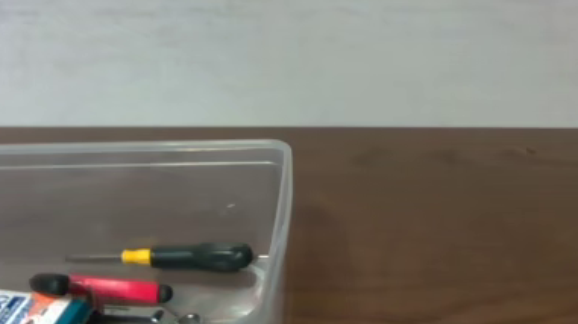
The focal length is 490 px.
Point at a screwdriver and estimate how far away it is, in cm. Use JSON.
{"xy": [214, 258], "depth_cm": 37.0}
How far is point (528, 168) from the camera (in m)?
0.52
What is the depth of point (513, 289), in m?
0.36
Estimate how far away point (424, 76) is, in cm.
57.8
